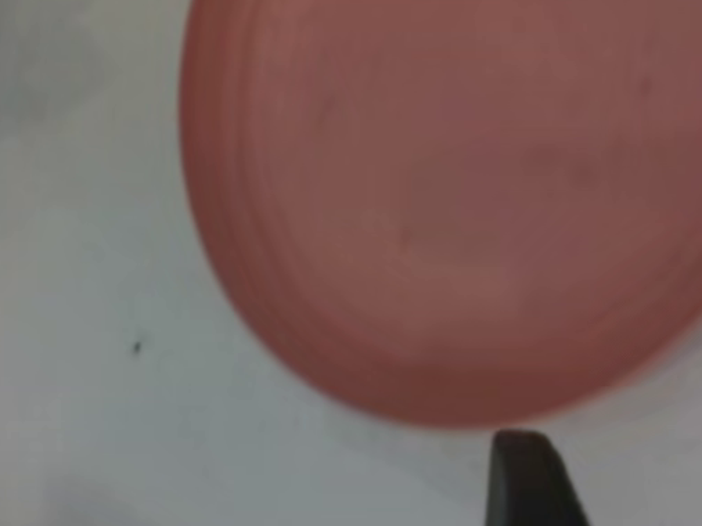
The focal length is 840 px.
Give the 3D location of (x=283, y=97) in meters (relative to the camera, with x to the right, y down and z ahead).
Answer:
(-0.024, -0.058, 0.297)

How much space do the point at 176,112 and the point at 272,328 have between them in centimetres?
10.3

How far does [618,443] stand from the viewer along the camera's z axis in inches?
8.95

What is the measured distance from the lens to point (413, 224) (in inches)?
10.40

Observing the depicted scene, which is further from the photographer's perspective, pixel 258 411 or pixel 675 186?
pixel 258 411

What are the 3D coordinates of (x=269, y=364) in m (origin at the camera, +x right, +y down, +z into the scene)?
(-0.029, 0.037, 0.302)

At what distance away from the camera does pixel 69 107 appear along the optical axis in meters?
0.37

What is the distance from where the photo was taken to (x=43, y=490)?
1.256 ft

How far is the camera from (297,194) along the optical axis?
0.29 m

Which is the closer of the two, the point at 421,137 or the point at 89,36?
the point at 421,137

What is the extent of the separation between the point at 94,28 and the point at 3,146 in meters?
0.08

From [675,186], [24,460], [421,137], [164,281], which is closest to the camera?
[675,186]

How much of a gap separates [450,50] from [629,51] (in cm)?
5.4

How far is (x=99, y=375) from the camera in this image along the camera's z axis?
36.0 cm

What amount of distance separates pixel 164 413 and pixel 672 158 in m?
0.21

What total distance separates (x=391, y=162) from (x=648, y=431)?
110 millimetres

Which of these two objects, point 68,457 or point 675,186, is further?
point 68,457

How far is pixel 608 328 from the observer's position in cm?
22.8

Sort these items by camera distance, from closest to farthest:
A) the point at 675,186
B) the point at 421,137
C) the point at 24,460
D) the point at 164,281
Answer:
the point at 675,186
the point at 421,137
the point at 164,281
the point at 24,460

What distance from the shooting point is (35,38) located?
39.0cm

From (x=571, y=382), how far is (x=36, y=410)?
260 millimetres

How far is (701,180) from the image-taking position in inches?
8.32

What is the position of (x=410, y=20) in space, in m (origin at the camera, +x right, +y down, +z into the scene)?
(0.018, -0.076, 0.267)
